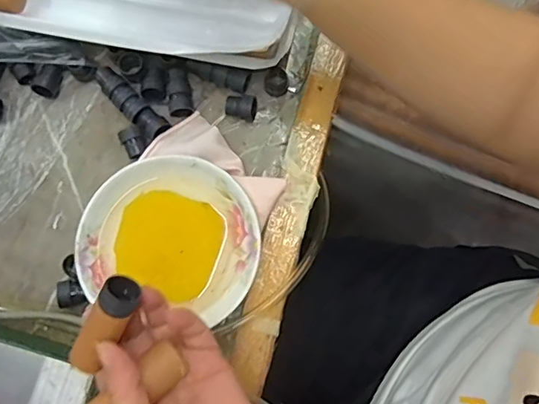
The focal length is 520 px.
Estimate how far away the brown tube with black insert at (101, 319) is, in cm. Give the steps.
Opposite edges: (130, 279), (78, 370)
Physical size ≈ 5.7 cm
Size in pixels = √((130 - 78)² + (370 - 279)²) = 105 px
Distance from the camera = focal length · physical size / size in pixels = 520 · 5.7 / 105 = 28.2 cm
